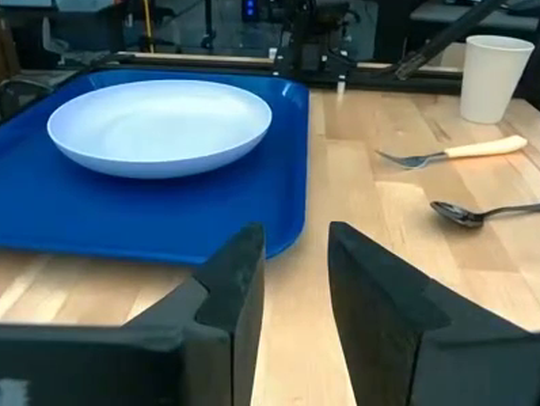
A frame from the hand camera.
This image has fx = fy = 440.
Looking through the camera, the beige cup at column 497, row 53 is about 570 mm away.
Measured in 3D, the distance from the beige cup at column 497, row 53 to the spoon at column 466, row 217 is 299 mm.
The real-world length of the beige cup at column 497, row 53 comes to approximately 130 mm.
